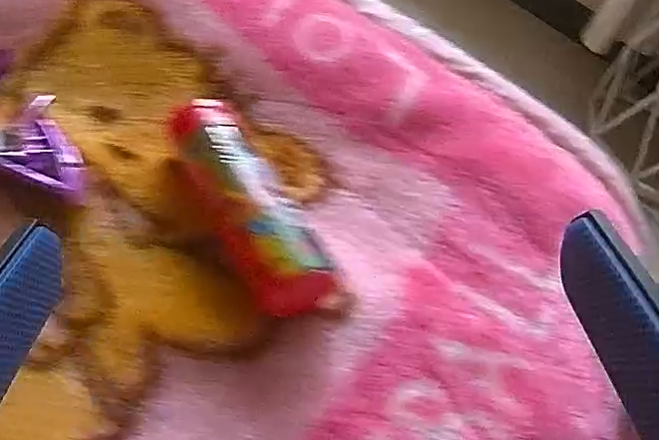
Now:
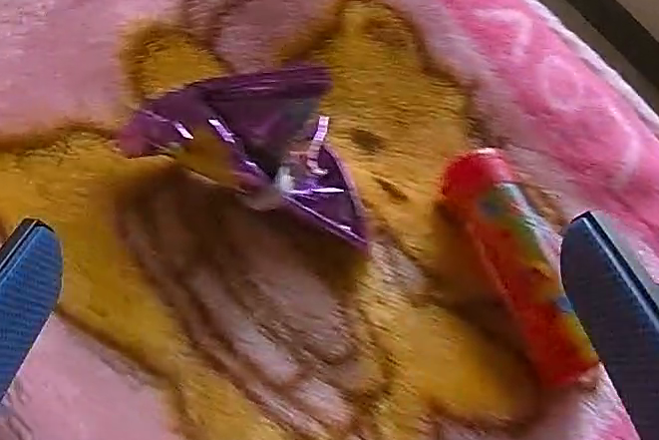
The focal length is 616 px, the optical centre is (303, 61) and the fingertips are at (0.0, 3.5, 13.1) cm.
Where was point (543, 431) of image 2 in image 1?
[276, 358]
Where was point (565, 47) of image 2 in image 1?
[342, 5]
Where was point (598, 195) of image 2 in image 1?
[369, 134]
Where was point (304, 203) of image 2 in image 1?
[10, 162]
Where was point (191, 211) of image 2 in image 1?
out of view
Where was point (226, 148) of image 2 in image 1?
out of view
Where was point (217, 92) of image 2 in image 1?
out of view
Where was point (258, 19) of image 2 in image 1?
[4, 29]
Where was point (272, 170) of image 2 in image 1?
out of view
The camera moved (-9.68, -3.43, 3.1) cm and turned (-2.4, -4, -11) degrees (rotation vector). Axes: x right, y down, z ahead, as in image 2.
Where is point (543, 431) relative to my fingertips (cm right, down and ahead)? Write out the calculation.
In image 1: (276, 358)
Lens distortion: too large to triangulate
Estimated depth ≈ 17.2 cm
Right of the camera ≈ 8.3 cm
Down from the camera ≈ 12.7 cm
From the fingertips = (right, down, depth) - fingertips = (8.3, 12.7, 17.2) - (0.0, 3.5, 13.1) = (8.3, 9.2, 4.1) cm
Is that point where the fingertips would close? no
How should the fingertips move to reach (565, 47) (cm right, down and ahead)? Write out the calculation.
In image 1: (342, 5)
Lens distortion: too large to triangulate
Estimated depth ≈ 33.3 cm
Right of the camera ≈ 15.2 cm
Down from the camera ≈ -0.8 cm
From the fingertips = (right, down, depth) - fingertips = (15.2, -0.8, 33.3) - (0.0, 3.5, 13.1) = (15.2, -4.3, 20.2) cm
Is that point where the fingertips would close? no
